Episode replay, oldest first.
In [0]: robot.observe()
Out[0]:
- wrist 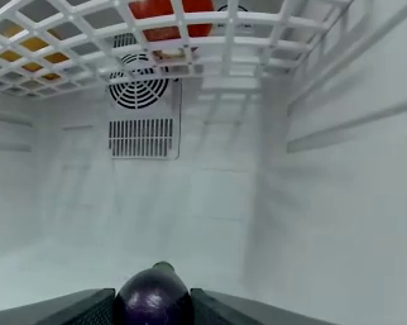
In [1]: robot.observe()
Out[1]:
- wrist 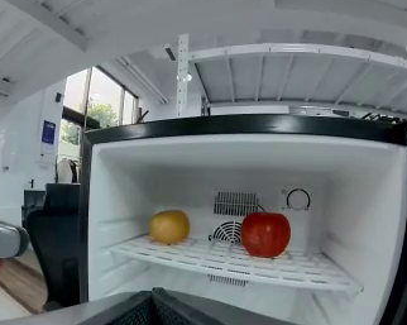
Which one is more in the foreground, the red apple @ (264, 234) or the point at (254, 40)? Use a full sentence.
When the red apple @ (264, 234) and the point at (254, 40) are compared by distance to the camera, the closer is the red apple @ (264, 234).
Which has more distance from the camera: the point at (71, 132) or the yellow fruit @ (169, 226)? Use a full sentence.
Between the yellow fruit @ (169, 226) and the point at (71, 132), the more distant from the lens is the point at (71, 132).
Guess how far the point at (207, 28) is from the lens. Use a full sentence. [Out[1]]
The camera is separated from the point at (207, 28) by 160.9 cm.
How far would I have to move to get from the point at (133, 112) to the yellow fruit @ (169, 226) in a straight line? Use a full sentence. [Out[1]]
The segment joining the point at (133, 112) and the yellow fruit @ (169, 226) has a length of 636.1 cm.
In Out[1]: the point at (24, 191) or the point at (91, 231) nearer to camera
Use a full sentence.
Of the point at (24, 191) and the point at (91, 231), the shallower in depth is the point at (91, 231).
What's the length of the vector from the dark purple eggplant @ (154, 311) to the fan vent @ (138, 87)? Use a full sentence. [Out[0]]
The dark purple eggplant @ (154, 311) and the fan vent @ (138, 87) sit about 23.4 cm from each other.
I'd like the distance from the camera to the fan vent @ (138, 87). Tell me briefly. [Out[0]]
The depth of the fan vent @ (138, 87) is 22.6 cm.
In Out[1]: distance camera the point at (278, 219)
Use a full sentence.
The distance from the camera to the point at (278, 219) is 28.1 cm.
